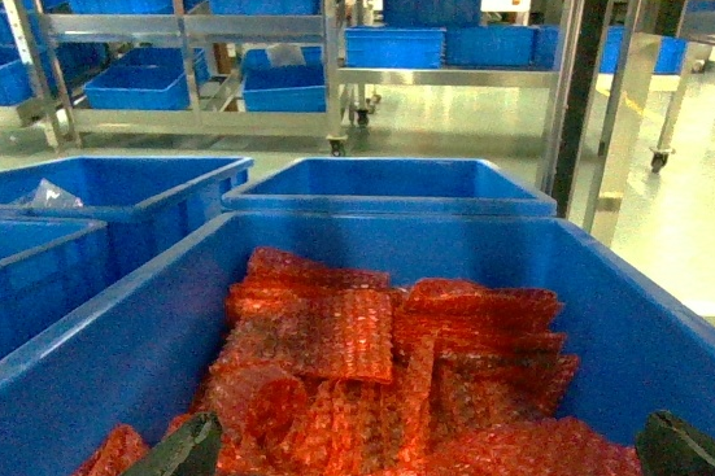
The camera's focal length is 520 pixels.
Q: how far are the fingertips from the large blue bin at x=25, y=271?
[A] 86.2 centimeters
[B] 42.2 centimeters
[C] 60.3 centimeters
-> [B]
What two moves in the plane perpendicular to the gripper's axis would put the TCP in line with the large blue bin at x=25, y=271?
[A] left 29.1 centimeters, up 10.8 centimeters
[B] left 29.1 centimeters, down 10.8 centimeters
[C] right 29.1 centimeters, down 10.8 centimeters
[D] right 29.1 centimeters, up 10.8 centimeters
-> [B]
